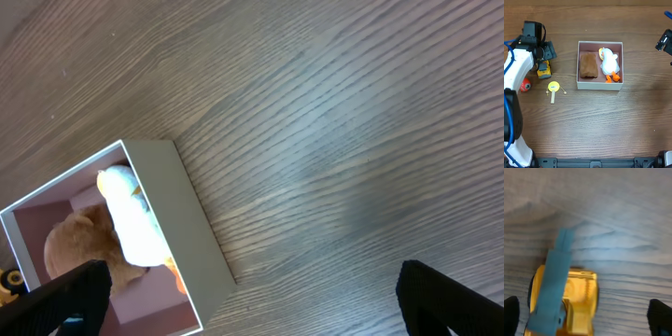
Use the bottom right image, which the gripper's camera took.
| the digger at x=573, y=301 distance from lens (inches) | 4.5 |
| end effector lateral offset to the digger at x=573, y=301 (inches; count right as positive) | -0.3 |
